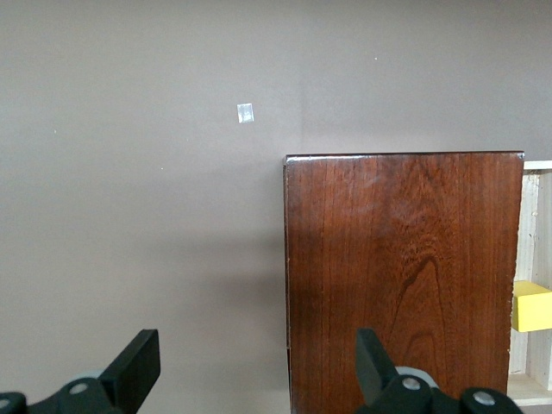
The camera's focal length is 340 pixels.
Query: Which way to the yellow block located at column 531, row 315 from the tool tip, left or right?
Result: The yellow block located at column 531, row 315 is positioned to the gripper's right.
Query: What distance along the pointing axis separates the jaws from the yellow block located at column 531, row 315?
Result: To be level with the yellow block located at column 531, row 315, the gripper must still advance 25.1 centimeters.
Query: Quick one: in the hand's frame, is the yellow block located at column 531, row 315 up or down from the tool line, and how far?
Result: The up/down move of the end effector in its own frame that lines it up with the yellow block located at column 531, row 315 is 9.3 centimeters down.
